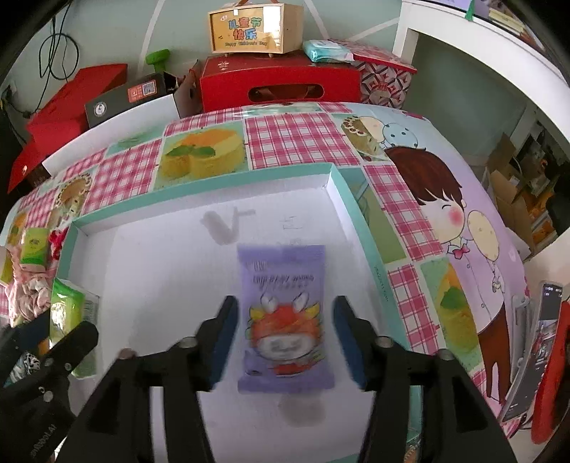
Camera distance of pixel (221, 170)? The z-distance from the camera to pixel (221, 170) is 221 mm.
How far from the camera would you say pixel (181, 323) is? Measured from the camera, pixel (181, 323) is 145 mm away.
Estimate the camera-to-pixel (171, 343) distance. Pixel (171, 343) appears at a camera distance of 137 mm.
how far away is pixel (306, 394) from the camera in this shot In camera coordinates, pixel (306, 394) has a depth of 123 mm.
